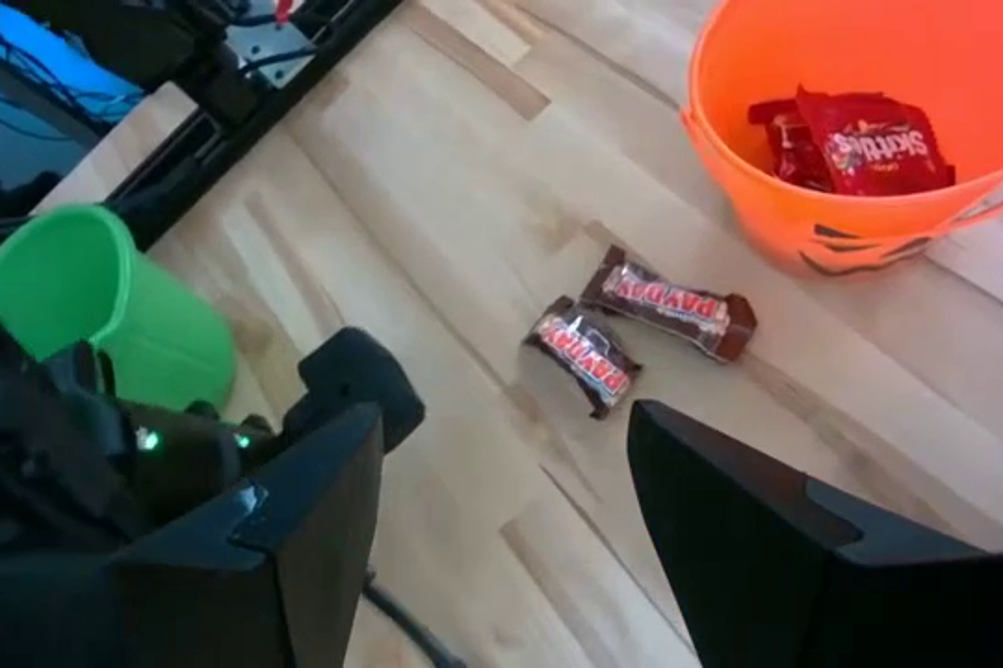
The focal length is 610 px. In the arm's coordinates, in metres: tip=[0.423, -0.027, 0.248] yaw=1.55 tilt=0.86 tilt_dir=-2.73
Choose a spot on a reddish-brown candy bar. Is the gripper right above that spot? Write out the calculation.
Reddish-brown candy bar: at (703, 316)
Going straight down, the gripper lands at: (690, 536)
Gap right in the image ≈ 0.024 m
Gap up in the image ≈ 0.111 m
Image right, in the arm's axes = (cos(yaw), sin(yaw)) = (cos(1.55), sin(1.55)) = (0.021, 1.000)
Image up, in the arm's axes = (-sin(yaw), cos(yaw)) = (-1.000, 0.021)
Move = gap right · image right + gap up · image up = 0.024 · (0.021, 1.000) + 0.111 · (-1.000, 0.021) = (-0.110, 0.026) m
Target = tip + move = (0.423, -0.027) + (-0.110, 0.026) = (0.313, -0.001) m
Distance to move = √((-0.110)² + 0.026²) = 0.113 m
Lined up (within 0.02 m)? 0.113 ≥ 0.02, so no
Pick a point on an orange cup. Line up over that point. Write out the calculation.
Orange cup: at (959, 56)
Going straight down, the gripper lands at: (690, 536)
Gap right in the image ≈ 0.158 m
Gap up in the image ≈ 0.208 m
Image right, in the arm's axes = (cos(yaw), sin(yaw)) = (cos(1.55), sin(1.55)) = (0.021, 1.000)
Image up, in the arm's axes = (-sin(yaw), cos(yaw)) = (-1.000, 0.021)
Move = gap right · image right + gap up · image up = 0.158 · (0.021, 1.000) + 0.208 · (-1.000, 0.021) = (-0.205, 0.162) m
Target = tip + move = (0.423, -0.027) + (-0.205, 0.162) = (0.218, 0.135) m
Distance to move = √((-0.205)² + 0.162²) = 0.261 m
Lined up to begin with (within 0.02 m)? 0.261 ≥ 0.02, so no
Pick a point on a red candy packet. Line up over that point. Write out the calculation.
Red candy packet: at (872, 130)
Going straight down, the gripper lands at: (690, 536)
Gap right in the image ≈ 0.120 m
Gap up in the image ≈ 0.190 m
Image right, in the arm's axes = (cos(yaw), sin(yaw)) = (cos(1.55), sin(1.55)) = (0.021, 1.000)
Image up, in the arm's axes = (-sin(yaw), cos(yaw)) = (-1.000, 0.021)
Move = gap right · image right + gap up · image up = 0.120 · (0.021, 1.000) + 0.190 · (-1.000, 0.021) = (-0.187, 0.124) m
Target = tip + move = (0.423, -0.027) + (-0.187, 0.124) = (0.236, 0.097) m
Distance to move = √((-0.187)² + 0.124²) = 0.224 m
Lined up to begin with (within 0.02 m)? 0.224 ≥ 0.02, so no
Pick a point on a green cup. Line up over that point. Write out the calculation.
Green cup: at (67, 286)
Going straight down, the gripper lands at: (690, 536)
Gap right in the image ≈ -0.395 m
Gap up in the image ≈ 0.175 m
Image right, in the arm's axes = (cos(yaw), sin(yaw)) = (cos(1.55), sin(1.55)) = (0.021, 1.000)
Image up, in the arm's axes = (-sin(yaw), cos(yaw)) = (-1.000, 0.021)
Move = gap right · image right + gap up · image up = -0.395 · (0.021, 1.000) + 0.175 · (-1.000, 0.021) = (-0.183, -0.391) m
Target = tip + move = (0.423, -0.027) + (-0.183, -0.391) = (0.240, -0.418) m
Distance to move = √((-0.183)² + (-0.391)²) = 0.432 m
Lined up to begin with (within 0.02 m)? 0.432 ≥ 0.02, so no
